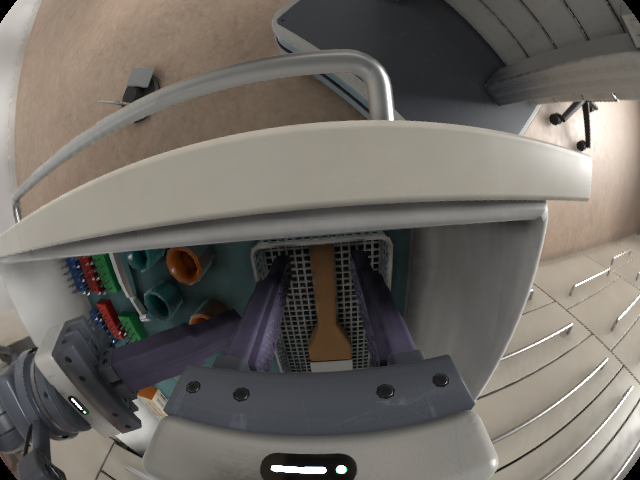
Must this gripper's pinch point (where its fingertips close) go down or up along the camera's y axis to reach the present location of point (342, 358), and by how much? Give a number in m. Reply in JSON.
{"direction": "down", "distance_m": 0.100}

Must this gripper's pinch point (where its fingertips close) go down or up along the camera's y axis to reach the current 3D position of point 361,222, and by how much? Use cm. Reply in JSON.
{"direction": "up", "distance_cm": 2.1}

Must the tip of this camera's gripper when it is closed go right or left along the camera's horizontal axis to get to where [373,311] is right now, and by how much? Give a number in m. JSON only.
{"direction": "right", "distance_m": 0.023}

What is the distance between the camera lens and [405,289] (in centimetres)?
20.0

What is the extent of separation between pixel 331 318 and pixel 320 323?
1.1 cm

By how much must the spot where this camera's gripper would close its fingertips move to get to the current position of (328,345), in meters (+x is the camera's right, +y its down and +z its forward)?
(0.007, 0.082, 0.034)

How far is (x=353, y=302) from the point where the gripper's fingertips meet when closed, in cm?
6.2

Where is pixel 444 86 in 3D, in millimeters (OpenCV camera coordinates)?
(236, -291, 331)

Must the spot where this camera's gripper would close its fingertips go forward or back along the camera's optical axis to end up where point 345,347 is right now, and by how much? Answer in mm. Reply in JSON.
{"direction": "forward", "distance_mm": 35}

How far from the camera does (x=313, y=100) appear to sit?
0.539m

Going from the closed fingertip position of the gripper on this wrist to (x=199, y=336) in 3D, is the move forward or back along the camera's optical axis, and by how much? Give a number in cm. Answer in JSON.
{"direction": "back", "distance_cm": 4.1}

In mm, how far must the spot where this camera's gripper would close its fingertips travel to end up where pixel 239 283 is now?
82

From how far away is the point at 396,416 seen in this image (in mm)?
40

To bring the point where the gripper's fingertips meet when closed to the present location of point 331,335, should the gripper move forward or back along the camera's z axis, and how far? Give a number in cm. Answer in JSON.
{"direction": "forward", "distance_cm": 3.0}

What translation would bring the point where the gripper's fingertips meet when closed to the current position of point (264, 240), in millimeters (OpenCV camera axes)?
(-41, -16, 1)

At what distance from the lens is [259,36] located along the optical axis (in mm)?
465

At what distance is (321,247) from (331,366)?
13.1 cm

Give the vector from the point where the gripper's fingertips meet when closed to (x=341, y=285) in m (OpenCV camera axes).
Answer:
(0.018, 0.022, 0.028)

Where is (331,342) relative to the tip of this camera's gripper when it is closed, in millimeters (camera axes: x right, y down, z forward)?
(10, 78, 33)

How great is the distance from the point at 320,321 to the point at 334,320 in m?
0.012
